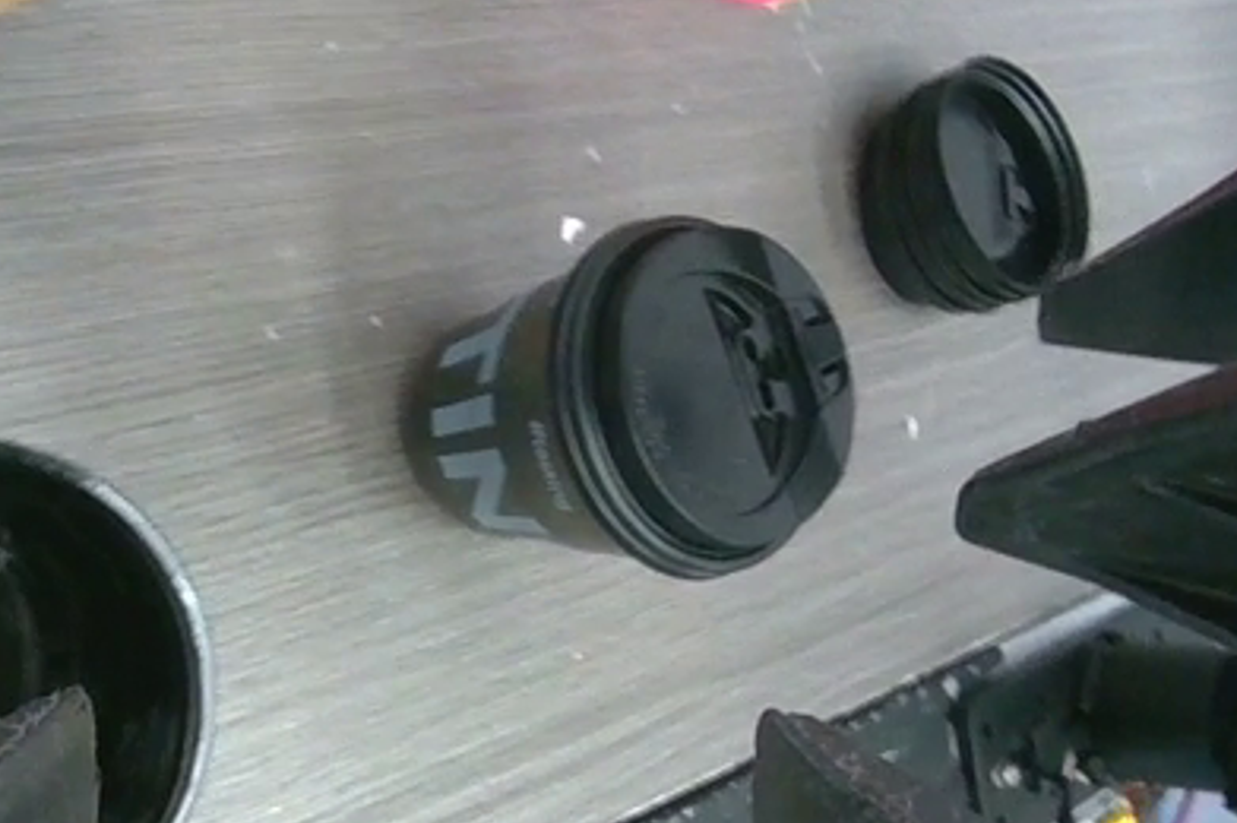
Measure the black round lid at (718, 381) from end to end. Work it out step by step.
True size ≈ 7.8 cm
Endpoints: (649, 243), (793, 531)
Size in the image = √((793 - 649)² + (531 - 243)²) = 322 px
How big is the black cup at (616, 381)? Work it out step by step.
True size ≈ 10.4 cm
Endpoints: (451, 342), (848, 436)
Size in the image = √((848 - 451)² + (436 - 342)²) = 408 px
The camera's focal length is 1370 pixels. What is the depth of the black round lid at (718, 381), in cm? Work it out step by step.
Distance = focal length × true size / size in the image = 1370 × 7.8 / 322 = 33.2 cm
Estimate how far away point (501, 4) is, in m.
0.421
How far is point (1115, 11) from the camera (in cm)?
63.0
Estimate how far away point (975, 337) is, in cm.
56.4
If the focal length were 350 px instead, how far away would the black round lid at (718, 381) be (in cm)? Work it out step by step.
Distance = focal length × true size / size in the image = 350 × 7.8 / 322 = 8.5 cm
